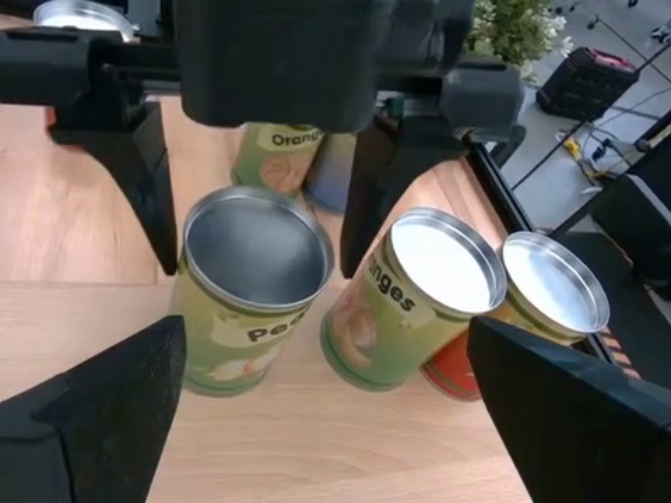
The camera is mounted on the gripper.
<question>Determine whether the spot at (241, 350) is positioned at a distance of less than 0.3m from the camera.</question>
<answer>Yes</answer>
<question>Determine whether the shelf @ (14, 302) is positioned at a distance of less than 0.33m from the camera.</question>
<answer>Yes</answer>
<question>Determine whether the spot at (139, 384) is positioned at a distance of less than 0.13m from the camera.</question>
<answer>Yes</answer>
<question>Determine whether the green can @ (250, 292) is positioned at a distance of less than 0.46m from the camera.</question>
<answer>Yes</answer>
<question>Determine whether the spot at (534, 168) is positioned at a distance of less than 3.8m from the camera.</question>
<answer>Yes</answer>
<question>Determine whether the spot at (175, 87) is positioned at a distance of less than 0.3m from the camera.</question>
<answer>Yes</answer>
